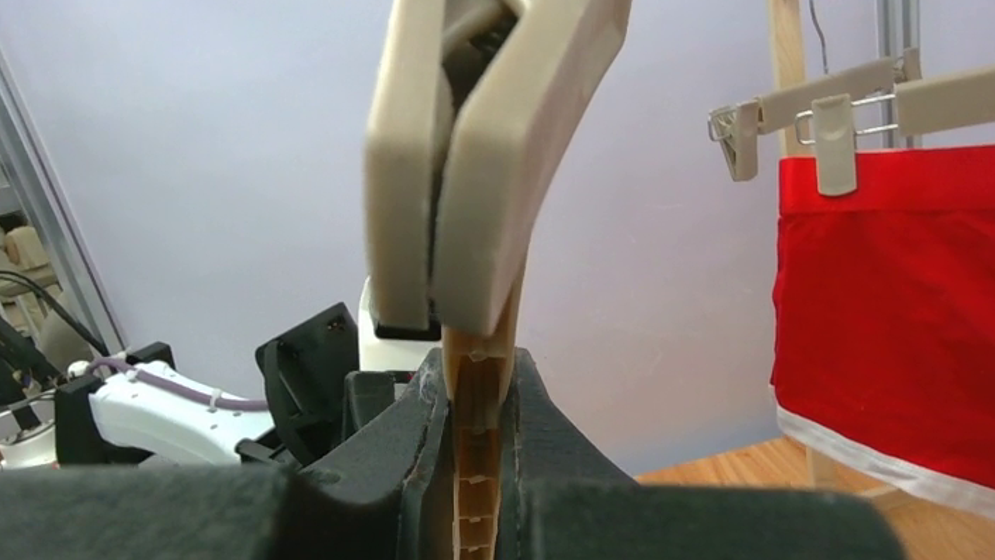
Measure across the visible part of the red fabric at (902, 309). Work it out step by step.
True size ~ 18.3 cm
Edge pixels: (877, 450), (931, 150)
Size in pixels = sqrt((931 - 877)**2 + (450 - 150)**2) = 305 px
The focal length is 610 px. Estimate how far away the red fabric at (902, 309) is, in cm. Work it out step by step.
Distance = focal length * true size / size in pixels = 610 * 18.3 / 305 = 36.6 cm
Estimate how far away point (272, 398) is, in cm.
37.8
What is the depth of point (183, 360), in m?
0.770
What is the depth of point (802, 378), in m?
0.397
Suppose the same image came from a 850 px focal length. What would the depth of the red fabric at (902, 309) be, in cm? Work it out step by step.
Distance = focal length * true size / size in pixels = 850 * 18.3 / 305 = 51.0 cm
